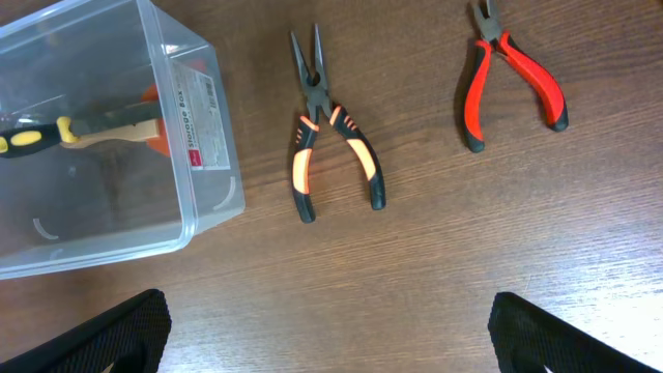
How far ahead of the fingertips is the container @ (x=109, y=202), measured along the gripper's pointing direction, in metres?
0.249 m.

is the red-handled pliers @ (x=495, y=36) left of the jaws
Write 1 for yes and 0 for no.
0

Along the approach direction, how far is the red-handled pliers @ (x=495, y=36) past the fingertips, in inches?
7.8 in.

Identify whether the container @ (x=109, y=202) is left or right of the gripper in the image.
Left.

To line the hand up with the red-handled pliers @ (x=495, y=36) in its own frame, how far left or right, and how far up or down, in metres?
0.122 m to the right, then 0.069 m up.

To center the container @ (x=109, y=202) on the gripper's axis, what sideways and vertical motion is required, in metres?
0.240 m to the left, then 0.096 m down.

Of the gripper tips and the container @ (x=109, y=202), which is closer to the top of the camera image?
The container @ (x=109, y=202).

